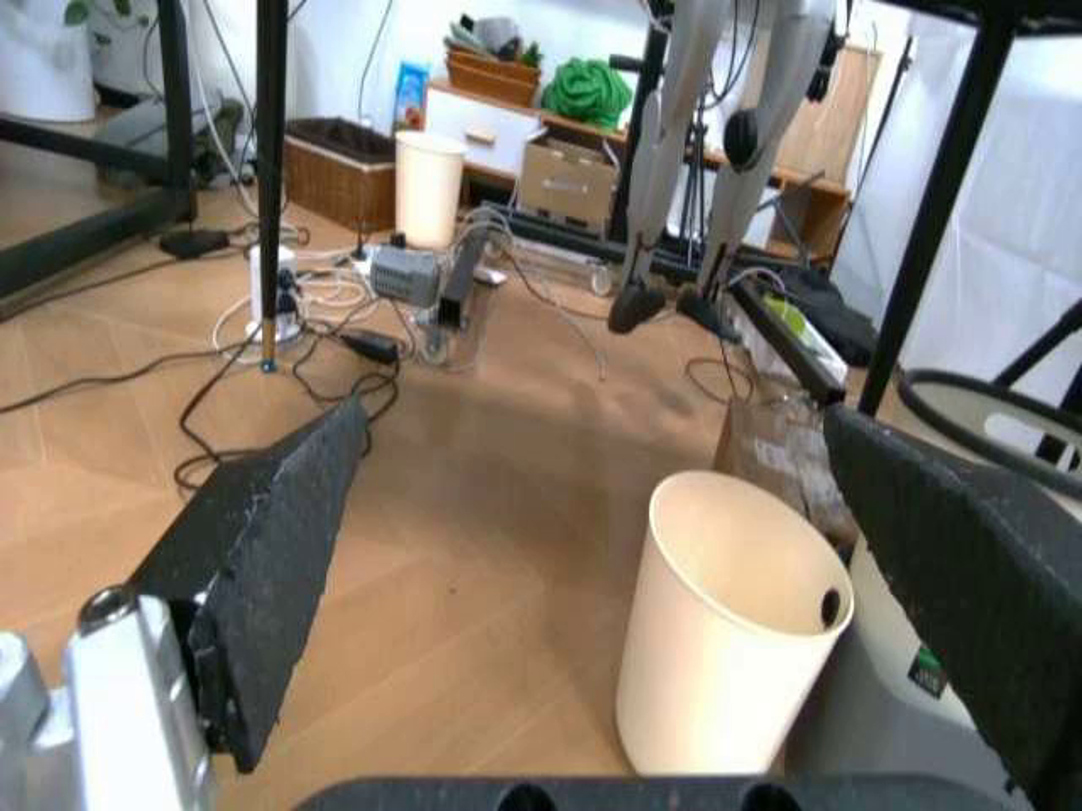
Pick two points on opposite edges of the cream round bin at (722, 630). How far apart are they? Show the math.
Real size ≈ 20.2 cm
Endpoints: (630, 614), (828, 650)
Apparent size = √((828 - 630)² + (650 - 614)²) = 201 px
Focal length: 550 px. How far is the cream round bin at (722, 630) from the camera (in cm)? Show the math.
Distance from the camera = focal length × real size / apparent size = 550 × 20.2 / 201 = 55.3 cm
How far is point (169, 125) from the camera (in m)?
1.588
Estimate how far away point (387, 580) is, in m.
0.819
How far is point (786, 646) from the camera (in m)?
0.508
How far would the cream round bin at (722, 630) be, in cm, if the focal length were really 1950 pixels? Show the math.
Distance from the camera = focal length × real size / apparent size = 1950 × 20.2 / 201 = 196.0 cm
